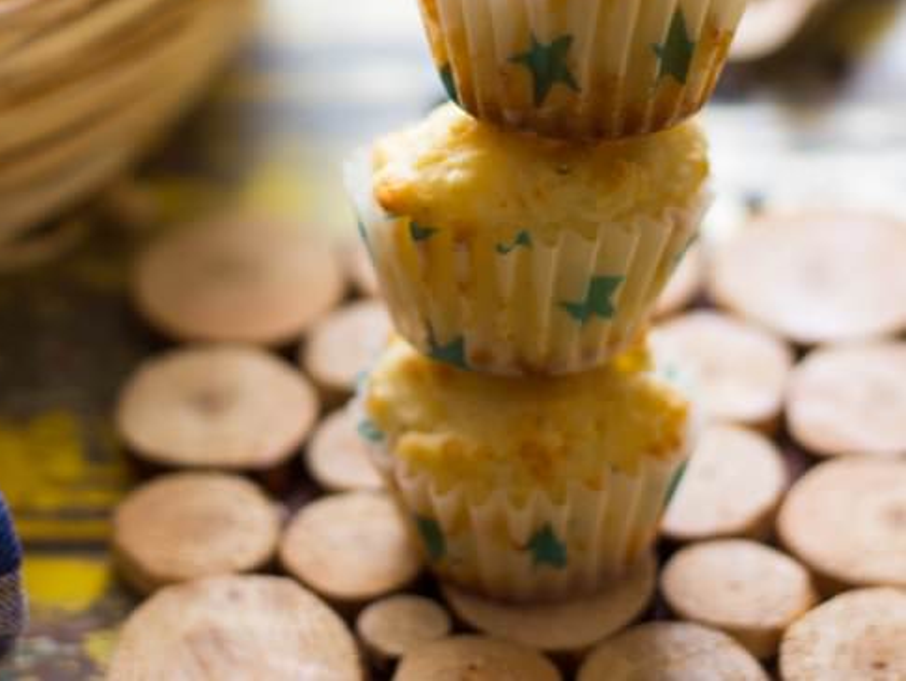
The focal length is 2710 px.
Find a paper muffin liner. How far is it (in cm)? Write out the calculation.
Pixel: (578, 43)
Edges: (429, 40), (727, 47)
Size in pixels = √((727 − 429)² + (47 − 40)²) = 298 px
Actual size ≈ 3.9 cm
Distance = focal length × actual size / size in pixels = 2710 × 3.9 / 298 = 35.5 cm
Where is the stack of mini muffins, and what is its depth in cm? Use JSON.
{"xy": [554, 176], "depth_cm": 36.4}
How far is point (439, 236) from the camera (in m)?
0.365
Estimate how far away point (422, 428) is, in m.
0.383
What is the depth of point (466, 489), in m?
0.377
